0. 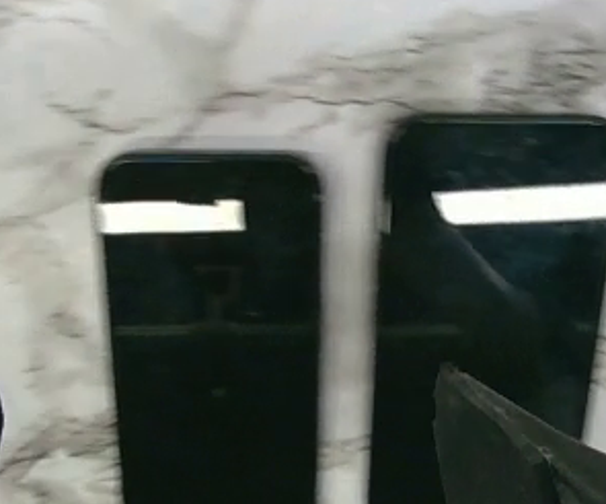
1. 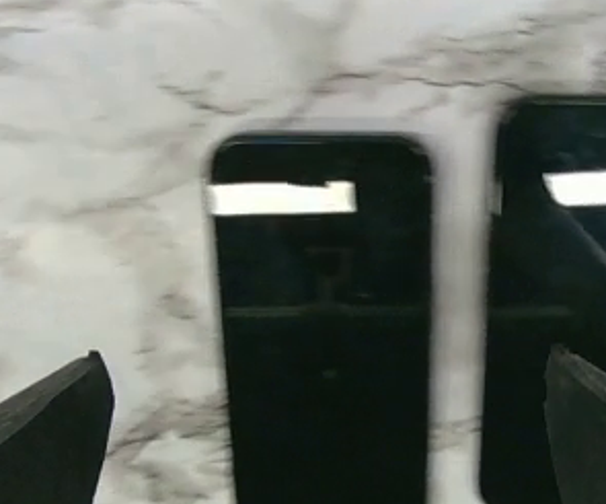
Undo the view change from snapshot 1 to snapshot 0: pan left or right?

left

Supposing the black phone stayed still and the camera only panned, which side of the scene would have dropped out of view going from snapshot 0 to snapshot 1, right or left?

right

